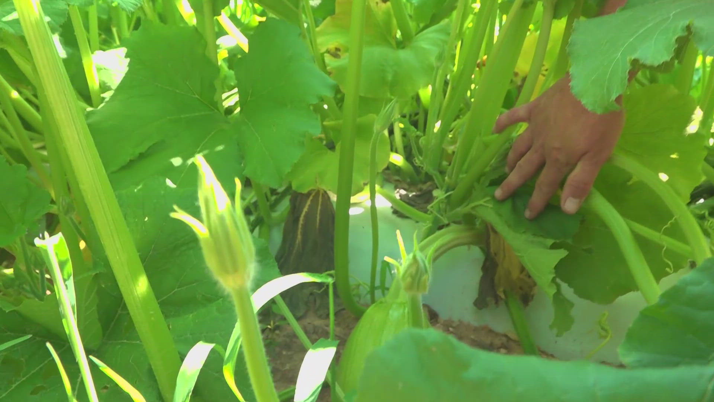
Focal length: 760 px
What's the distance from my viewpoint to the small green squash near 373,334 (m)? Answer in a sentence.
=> The small green squash near 373,334 has a depth from the camera of 0.709m.
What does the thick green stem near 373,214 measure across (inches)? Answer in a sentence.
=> The estimated width of the thick green stem near 373,214 is 0.3in.
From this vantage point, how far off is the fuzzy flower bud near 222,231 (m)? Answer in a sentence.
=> The fuzzy flower bud near 222,231 is at a depth of 0.409m.
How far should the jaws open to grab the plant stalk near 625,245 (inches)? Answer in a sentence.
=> The true width of the plant stalk near 625,245 is 0.6in.
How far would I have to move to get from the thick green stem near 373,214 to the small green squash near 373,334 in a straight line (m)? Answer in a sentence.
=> The segment joining the thick green stem near 373,214 and the small green squash near 373,334 has a length of 0.144m.
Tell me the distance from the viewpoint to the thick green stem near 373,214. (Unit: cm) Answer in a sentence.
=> The camera sees the thick green stem near 373,214 at a depth of 80.2cm.
